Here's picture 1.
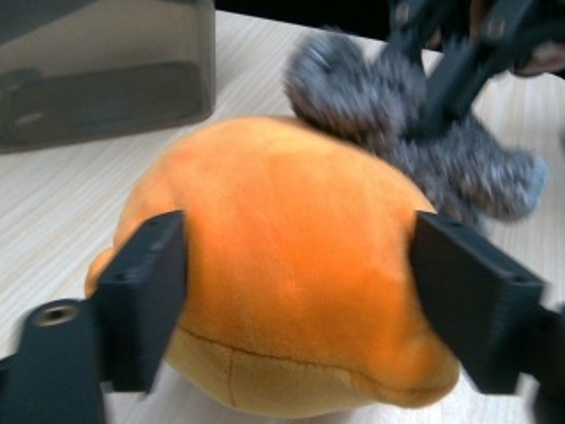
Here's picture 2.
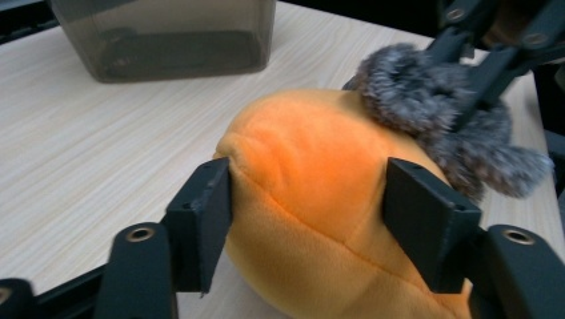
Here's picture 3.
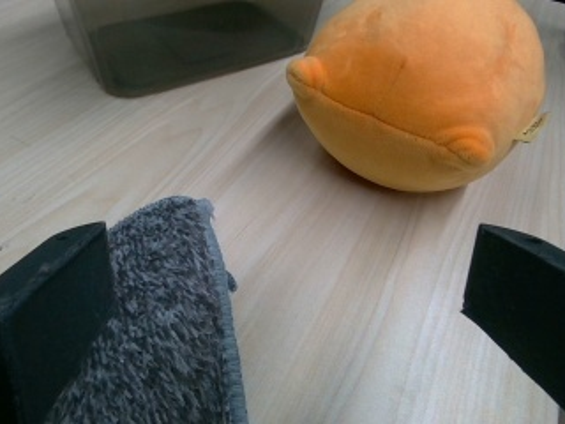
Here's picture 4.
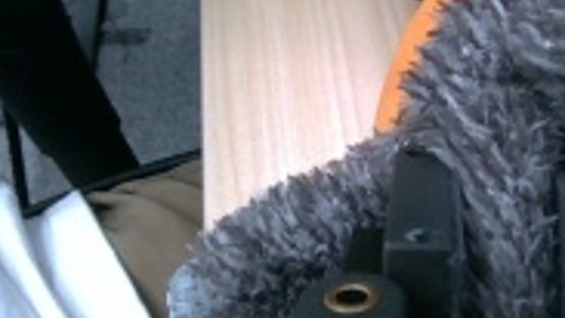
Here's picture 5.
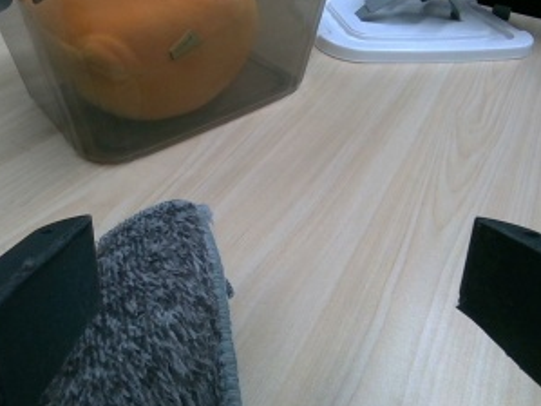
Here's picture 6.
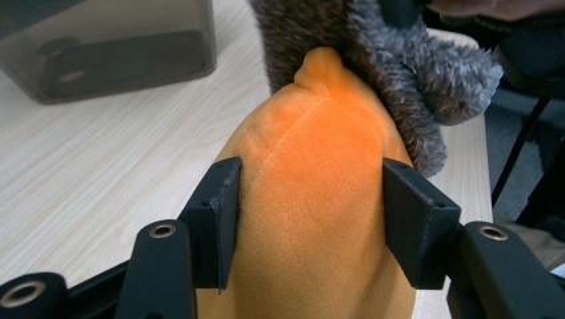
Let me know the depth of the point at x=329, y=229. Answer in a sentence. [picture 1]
The camera sees the point at x=329, y=229 at a depth of 9.0 cm.
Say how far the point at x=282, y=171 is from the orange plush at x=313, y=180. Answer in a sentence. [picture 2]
A string stretched from the point at x=282, y=171 to the orange plush at x=313, y=180 would measure 1.0 cm.
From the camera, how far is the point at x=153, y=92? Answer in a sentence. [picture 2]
The camera sees the point at x=153, y=92 at a depth of 30.0 cm.
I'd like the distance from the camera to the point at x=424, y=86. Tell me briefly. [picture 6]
The depth of the point at x=424, y=86 is 11.3 cm.
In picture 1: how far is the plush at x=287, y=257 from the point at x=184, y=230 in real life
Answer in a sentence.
The distance separating the point at x=184, y=230 and the plush at x=287, y=257 is roughly 2.7 cm.
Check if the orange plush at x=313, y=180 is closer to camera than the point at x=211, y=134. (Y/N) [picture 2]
Y
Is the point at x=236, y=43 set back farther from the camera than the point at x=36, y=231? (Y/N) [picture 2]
Y
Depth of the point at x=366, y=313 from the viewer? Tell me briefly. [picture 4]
The point at x=366, y=313 is at a depth of 6.4 cm.
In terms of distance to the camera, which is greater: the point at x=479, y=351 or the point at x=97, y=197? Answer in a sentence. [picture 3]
Between the point at x=479, y=351 and the point at x=97, y=197, the more distant from the lens is the point at x=97, y=197.
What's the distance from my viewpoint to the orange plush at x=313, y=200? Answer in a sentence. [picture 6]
The camera is separated from the orange plush at x=313, y=200 by 8.4 cm.
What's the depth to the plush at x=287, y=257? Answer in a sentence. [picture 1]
Looking through the camera, the plush at x=287, y=257 is about 8.9 cm away.
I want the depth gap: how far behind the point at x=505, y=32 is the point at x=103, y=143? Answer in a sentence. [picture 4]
Depth-wise, the point at x=103, y=143 exceeds the point at x=505, y=32 by 44.9 cm.
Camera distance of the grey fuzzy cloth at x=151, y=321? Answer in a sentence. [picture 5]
The z-distance from the camera to the grey fuzzy cloth at x=151, y=321 is 12.1 cm.
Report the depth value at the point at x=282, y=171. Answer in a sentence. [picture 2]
Looking through the camera, the point at x=282, y=171 is about 9.1 cm away.
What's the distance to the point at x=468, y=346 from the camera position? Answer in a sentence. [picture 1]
The camera sees the point at x=468, y=346 at a depth of 7.6 cm.
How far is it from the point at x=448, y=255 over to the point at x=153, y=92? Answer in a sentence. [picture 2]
The distance separating the point at x=448, y=255 and the point at x=153, y=92 is roughly 30.5 cm.
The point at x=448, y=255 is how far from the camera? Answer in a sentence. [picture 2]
From the lens, the point at x=448, y=255 is about 6.6 cm away.
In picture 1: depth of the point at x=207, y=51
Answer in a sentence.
From the lens, the point at x=207, y=51 is about 29.3 cm away.
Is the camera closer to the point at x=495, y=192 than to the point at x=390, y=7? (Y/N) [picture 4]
Y
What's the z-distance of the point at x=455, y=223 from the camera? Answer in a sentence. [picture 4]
From where the picture was taken, the point at x=455, y=223 is about 7.4 cm away.
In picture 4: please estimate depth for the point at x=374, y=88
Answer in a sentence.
The point at x=374, y=88 lies at roughly 25.3 cm from the camera.
